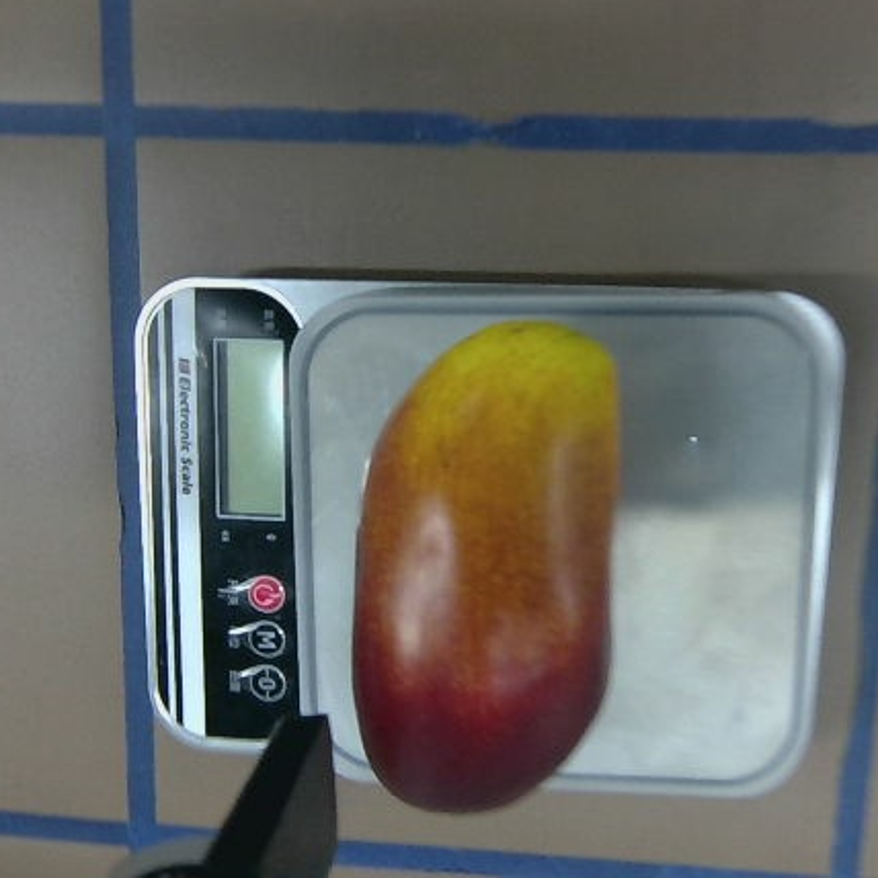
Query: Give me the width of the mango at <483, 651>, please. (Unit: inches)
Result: roughly 2.3in
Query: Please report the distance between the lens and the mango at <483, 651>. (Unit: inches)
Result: roughly 8.1in
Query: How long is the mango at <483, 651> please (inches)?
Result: roughly 4.4in
